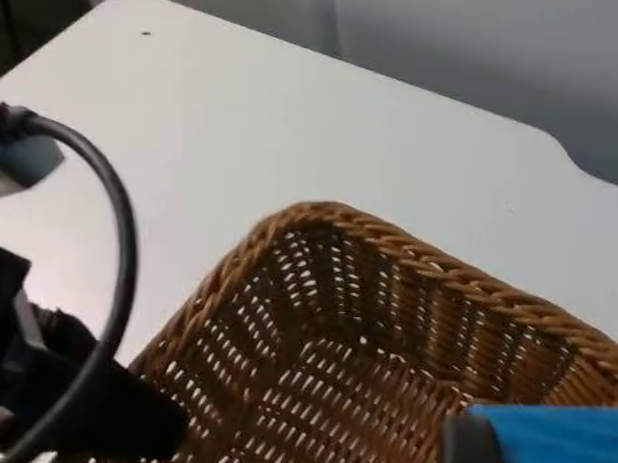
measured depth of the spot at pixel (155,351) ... 43 centimetres
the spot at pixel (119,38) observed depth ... 77 centimetres
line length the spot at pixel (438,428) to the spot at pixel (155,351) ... 17 centimetres
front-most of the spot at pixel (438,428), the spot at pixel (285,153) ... the spot at pixel (438,428)
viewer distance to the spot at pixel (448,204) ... 60 centimetres
